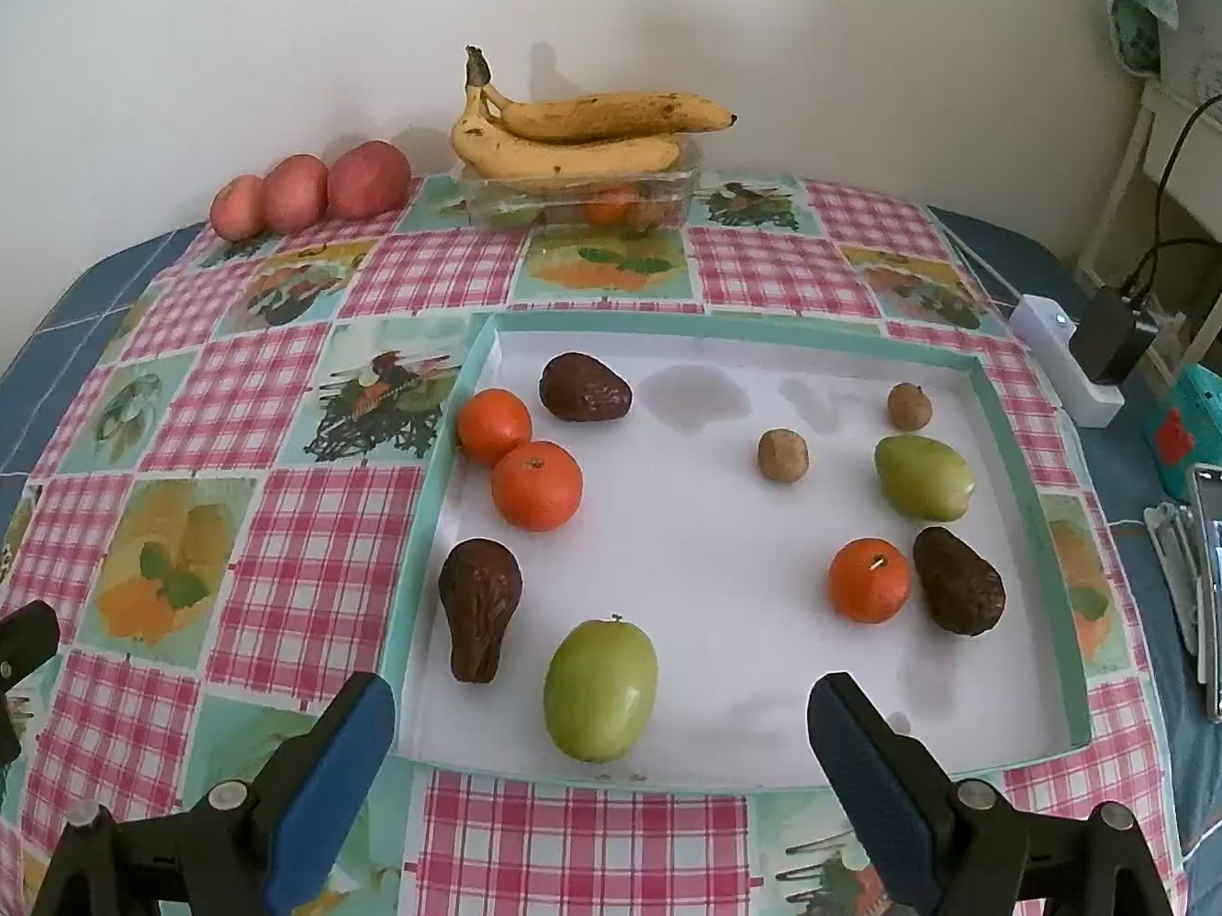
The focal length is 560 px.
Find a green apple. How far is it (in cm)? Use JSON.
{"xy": [601, 671], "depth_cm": 18.0}
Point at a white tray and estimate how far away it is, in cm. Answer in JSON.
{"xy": [678, 542], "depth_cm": 24.2}
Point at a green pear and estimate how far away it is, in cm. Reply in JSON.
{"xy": [928, 480], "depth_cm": 22.1}
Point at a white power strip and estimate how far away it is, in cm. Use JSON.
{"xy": [1040, 323], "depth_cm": 30.5}
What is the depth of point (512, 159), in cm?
32.9
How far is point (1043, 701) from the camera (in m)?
0.19
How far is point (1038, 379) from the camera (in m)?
0.29
